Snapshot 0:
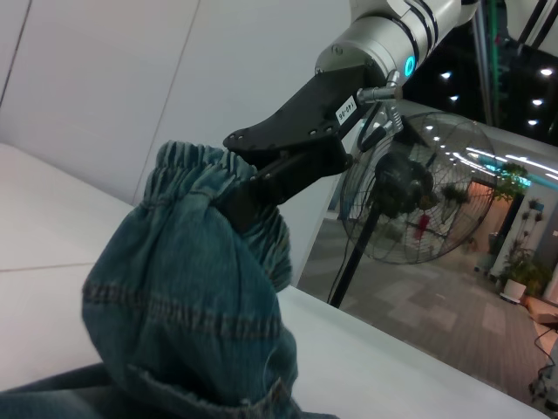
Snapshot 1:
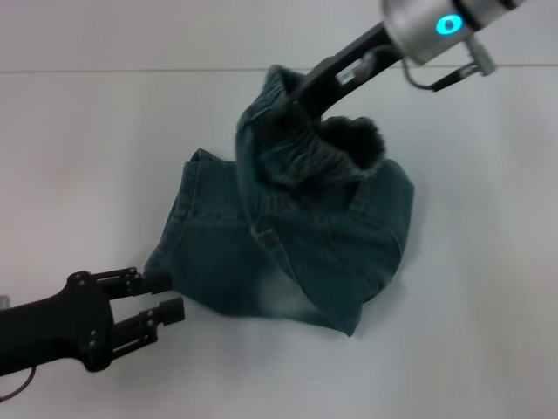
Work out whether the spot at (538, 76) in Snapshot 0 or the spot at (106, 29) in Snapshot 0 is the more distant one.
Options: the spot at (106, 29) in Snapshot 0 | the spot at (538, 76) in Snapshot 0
the spot at (538, 76) in Snapshot 0
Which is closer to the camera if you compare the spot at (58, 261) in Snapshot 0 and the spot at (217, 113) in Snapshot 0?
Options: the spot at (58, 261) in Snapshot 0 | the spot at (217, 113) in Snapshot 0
the spot at (58, 261) in Snapshot 0
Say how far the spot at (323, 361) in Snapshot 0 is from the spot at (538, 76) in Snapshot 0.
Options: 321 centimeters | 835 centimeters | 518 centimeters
518 centimeters
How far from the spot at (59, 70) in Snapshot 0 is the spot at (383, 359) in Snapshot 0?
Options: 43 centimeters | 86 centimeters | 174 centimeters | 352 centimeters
86 centimeters
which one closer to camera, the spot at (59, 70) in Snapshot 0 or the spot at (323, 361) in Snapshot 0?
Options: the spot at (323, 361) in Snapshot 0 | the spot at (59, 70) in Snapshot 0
the spot at (323, 361) in Snapshot 0
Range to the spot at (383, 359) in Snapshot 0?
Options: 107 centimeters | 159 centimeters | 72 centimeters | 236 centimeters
72 centimeters
